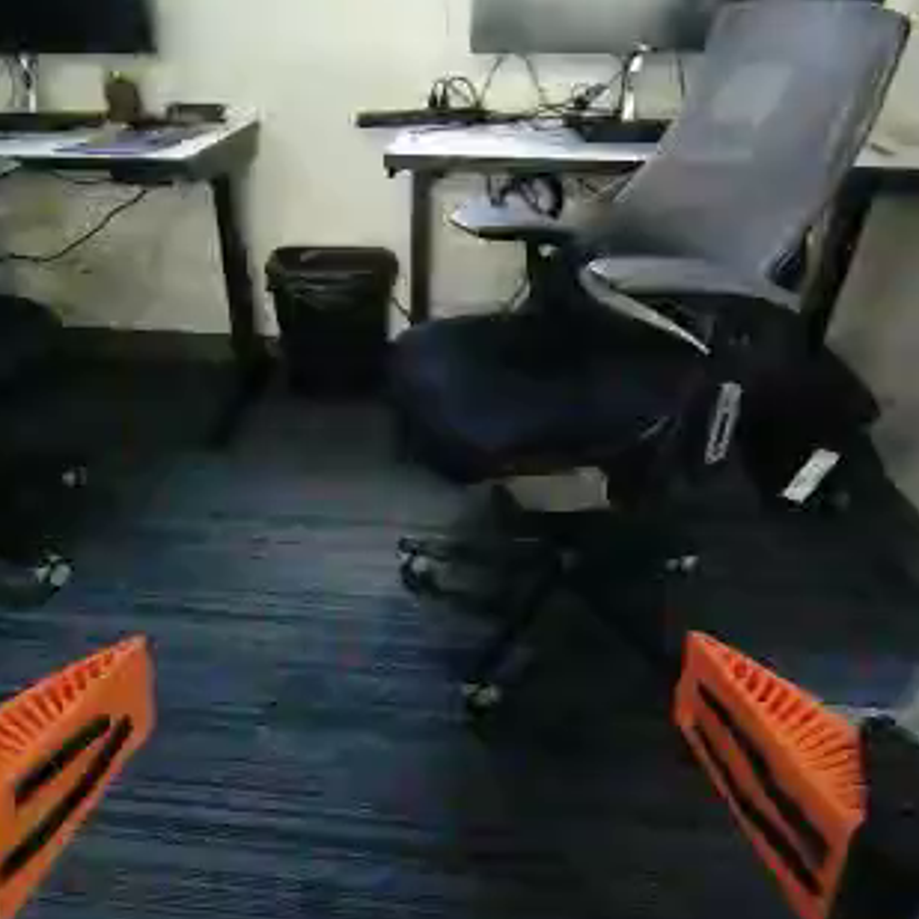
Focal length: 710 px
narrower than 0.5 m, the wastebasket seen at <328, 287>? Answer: yes
